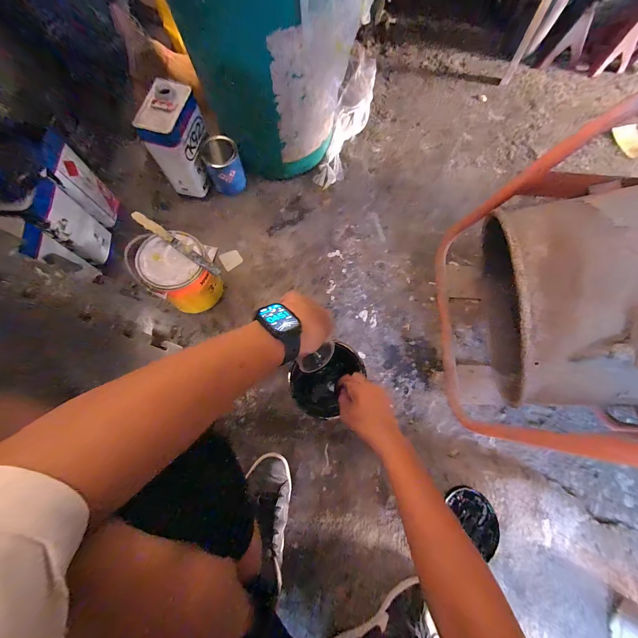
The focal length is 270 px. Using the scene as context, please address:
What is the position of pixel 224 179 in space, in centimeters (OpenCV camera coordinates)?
(-29.4, -43.6, 84.3)

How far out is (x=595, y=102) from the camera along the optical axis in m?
1.082

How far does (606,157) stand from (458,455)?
1.246 metres

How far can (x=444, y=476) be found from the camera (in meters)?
0.679

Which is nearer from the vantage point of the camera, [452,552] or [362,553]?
[452,552]

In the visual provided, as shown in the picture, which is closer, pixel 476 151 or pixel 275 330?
pixel 275 330

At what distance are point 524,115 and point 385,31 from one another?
0.661 metres

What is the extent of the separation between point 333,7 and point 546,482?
3.820 feet

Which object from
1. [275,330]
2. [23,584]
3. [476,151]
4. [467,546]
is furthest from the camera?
[476,151]

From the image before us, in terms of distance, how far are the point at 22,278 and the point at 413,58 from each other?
1474 millimetres

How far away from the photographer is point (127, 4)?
0.803m

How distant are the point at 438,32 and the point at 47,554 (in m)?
1.738

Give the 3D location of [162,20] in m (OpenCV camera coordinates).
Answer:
(-0.523, -0.995, 0.901)

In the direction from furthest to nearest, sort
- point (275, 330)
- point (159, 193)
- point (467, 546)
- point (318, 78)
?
1. point (159, 193)
2. point (318, 78)
3. point (467, 546)
4. point (275, 330)

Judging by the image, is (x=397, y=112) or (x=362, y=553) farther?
(x=397, y=112)

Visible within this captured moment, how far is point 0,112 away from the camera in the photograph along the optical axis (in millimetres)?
519

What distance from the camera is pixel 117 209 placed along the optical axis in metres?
0.773

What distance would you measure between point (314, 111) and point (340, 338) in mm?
623

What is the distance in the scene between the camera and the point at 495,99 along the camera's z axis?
3.537 feet

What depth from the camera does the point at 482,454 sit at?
73.1 centimetres

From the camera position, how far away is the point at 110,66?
0.831 metres

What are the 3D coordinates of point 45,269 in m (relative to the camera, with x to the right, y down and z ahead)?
(-0.448, -0.081, 0.442)

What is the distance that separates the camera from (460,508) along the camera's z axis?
24.99 inches
